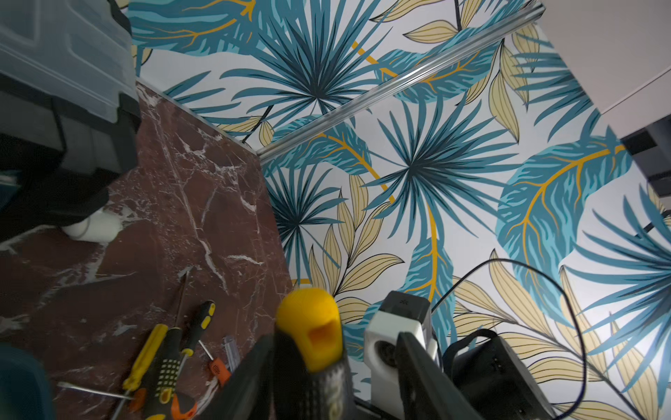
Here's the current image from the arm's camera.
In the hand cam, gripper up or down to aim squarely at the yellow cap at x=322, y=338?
up
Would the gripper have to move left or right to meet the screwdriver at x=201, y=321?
left
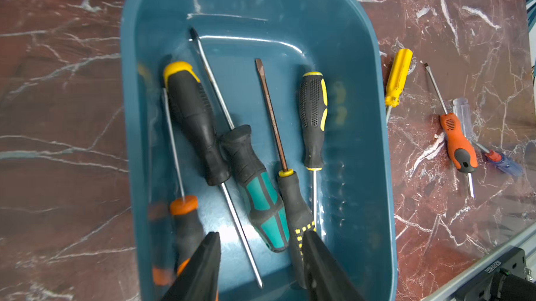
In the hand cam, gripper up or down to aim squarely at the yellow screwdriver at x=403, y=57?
up
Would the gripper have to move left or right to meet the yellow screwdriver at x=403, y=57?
right
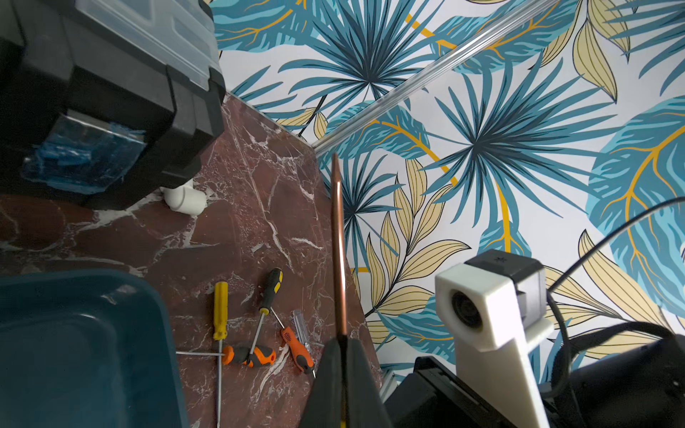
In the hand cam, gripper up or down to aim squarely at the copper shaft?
up
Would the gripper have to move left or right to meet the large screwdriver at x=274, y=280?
left
